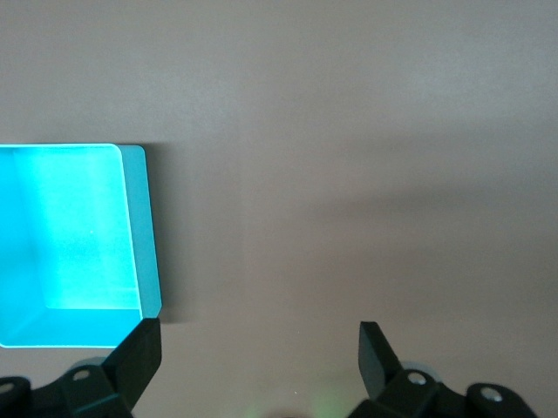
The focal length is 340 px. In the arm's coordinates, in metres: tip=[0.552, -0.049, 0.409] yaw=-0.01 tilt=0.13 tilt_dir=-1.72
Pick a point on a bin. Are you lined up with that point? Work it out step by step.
Bin: pixel (145, 226)
Where the gripper would land: (280, 195)
Offset right in the image ≈ -0.220 m
Offset up in the image ≈ -0.041 m
Image right, in the arm's axes = (cos(yaw), sin(yaw)) = (cos(-0.01), sin(-0.01)) = (1.000, -0.010)
Image up, in the arm's axes = (-sin(yaw), cos(yaw)) = (0.010, 1.000)
Move = offset right · image right + offset up · image up = -0.220 · (1.000, -0.010) + (-0.041) · (0.010, 1.000) = (-0.220, -0.039) m
Goal = tip + move = (0.552, -0.049) + (-0.220, -0.039) = (0.332, -0.088) m
Distance to move = √((-0.220)² + (-0.039)²) = 0.223 m
Lined up (within 0.02 m)? 0.223 ≥ 0.02, so no
